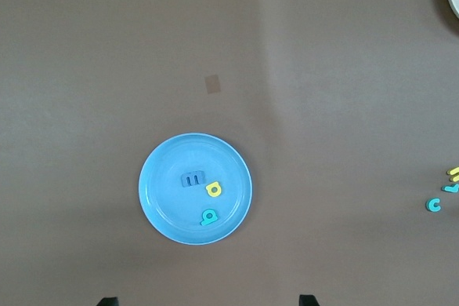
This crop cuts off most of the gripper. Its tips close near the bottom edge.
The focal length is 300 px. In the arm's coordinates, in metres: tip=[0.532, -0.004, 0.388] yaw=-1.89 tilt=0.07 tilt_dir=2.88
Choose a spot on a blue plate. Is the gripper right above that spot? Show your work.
Blue plate: pixel (194, 183)
Going straight down, the gripper lands at: (223, 188)
Gap right in the image ≈ -0.051 m
Gap up in the image ≈ 0.010 m
Image right, in the arm's axes = (cos(yaw), sin(yaw)) = (cos(-1.89), sin(-1.89)) = (-0.314, -0.949)
Image up, in the arm's axes = (-sin(yaw), cos(yaw)) = (0.949, -0.314)
Move = gap right × image right + gap up × image up = -0.051 × (-0.314, -0.949) + 0.010 × (0.949, -0.314) = (0.026, 0.045) m
Goal = tip + move = (0.532, -0.004) + (0.026, 0.045) = (0.558, 0.041) m
Distance to move = √(0.026² + 0.045²) = 0.052 m
Lined up (within 0.02 m)? 0.052 ≥ 0.02, so no
